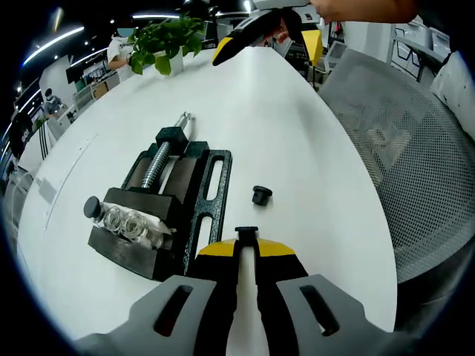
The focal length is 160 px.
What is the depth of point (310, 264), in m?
0.108
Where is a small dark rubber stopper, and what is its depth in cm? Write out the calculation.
Location: (263, 193)
Edge pixels: (258, 204), (264, 187)
Size in the image = sqrt((264 - 258)**2 + (204 - 187)**2) = 18 px
Physical size ~ 1.7 cm
Distance = focal length * physical size / size in the image = 160 * 1.7 / 18 = 15.1 cm
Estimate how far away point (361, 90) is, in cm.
21.3
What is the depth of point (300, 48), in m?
1.872
